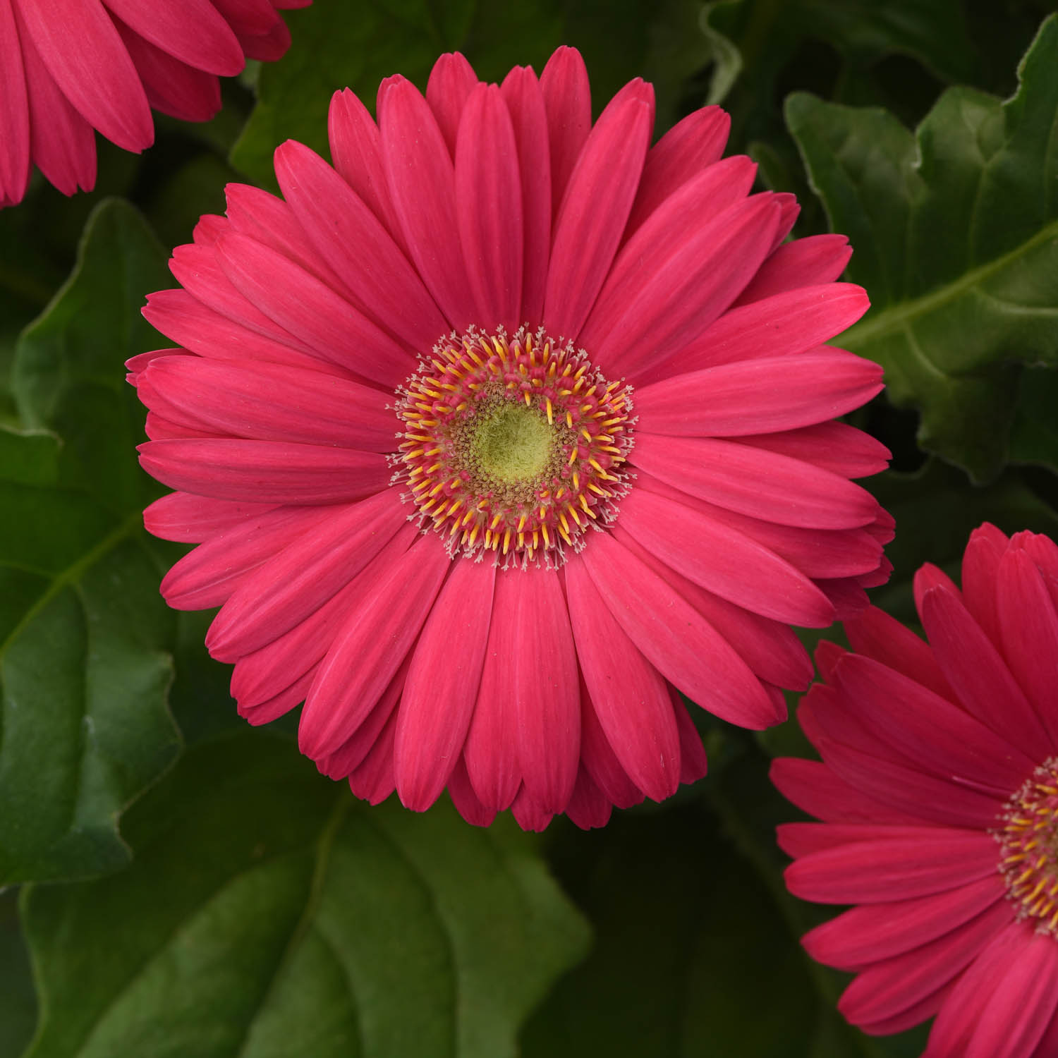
Q1. what is distance between the ring of florets at pixel (x=512, y=446) and the crimson pink petal at pixel (x=532, y=183)
[millimetres]
A1. 51 millimeters

Q2. Could you work out the distance between the spot at pixel (x=964, y=157) and the spot at pixel (x=111, y=303)? [millimetres]
A2. 122 millimeters

Q3. The crimson pink petal at pixel (x=532, y=183) — depth? [millimetres]
A3. 188 millimeters

Q4. The spot at pixel (x=217, y=548) vs the ring of florets at pixel (x=512, y=446): is the first one nearer the camera? Return a boolean.
A4. true

Q5. the depth at the spot at pixel (x=111, y=303)? [millimetres]
A5. 240 millimeters

Q6. What depth does the camera see the spot at pixel (x=122, y=345) at? [millimetres]
A6. 241 millimeters

Q7. depth from camera for the spot at pixel (x=964, y=157)
[millimetres]
A7. 214 millimeters

